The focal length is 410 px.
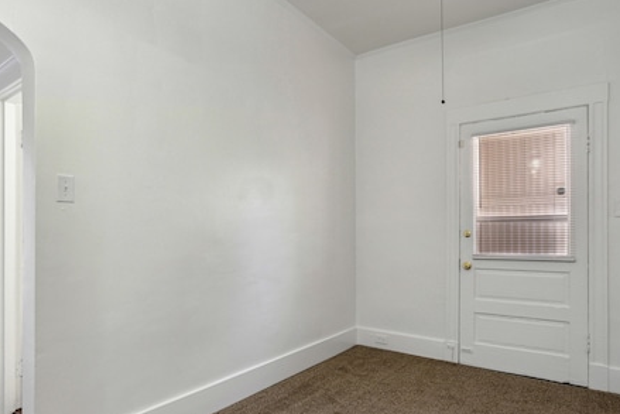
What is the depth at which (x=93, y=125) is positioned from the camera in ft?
6.46

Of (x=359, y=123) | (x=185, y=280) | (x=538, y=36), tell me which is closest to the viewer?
(x=185, y=280)

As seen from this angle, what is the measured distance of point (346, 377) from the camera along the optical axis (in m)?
3.20

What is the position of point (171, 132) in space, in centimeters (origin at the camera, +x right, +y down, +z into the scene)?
(-81, -43, 237)

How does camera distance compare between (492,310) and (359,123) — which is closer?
(492,310)

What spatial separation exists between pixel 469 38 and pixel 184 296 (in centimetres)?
318

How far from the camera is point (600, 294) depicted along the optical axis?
3.14 meters

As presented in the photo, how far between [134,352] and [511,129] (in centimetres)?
322

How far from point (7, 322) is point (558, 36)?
4423mm

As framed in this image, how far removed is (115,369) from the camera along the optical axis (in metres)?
2.00

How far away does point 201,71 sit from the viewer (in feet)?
8.46

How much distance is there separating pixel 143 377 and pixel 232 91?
1867 millimetres

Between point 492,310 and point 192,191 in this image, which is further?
point 492,310

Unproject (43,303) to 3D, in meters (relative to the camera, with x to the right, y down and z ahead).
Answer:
(-1.19, 0.43, 1.73)

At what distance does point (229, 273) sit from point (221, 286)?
11 cm

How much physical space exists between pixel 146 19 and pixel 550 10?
301 centimetres

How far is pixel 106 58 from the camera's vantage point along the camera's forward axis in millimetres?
2052

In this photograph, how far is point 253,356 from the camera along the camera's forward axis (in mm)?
2873

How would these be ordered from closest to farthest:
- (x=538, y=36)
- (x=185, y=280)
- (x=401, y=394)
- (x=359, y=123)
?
1. (x=185, y=280)
2. (x=401, y=394)
3. (x=538, y=36)
4. (x=359, y=123)

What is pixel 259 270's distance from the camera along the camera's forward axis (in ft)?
9.77

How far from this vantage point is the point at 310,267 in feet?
11.6

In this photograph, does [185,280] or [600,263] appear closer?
[185,280]

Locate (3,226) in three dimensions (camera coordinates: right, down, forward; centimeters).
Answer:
(-197, 13, 251)
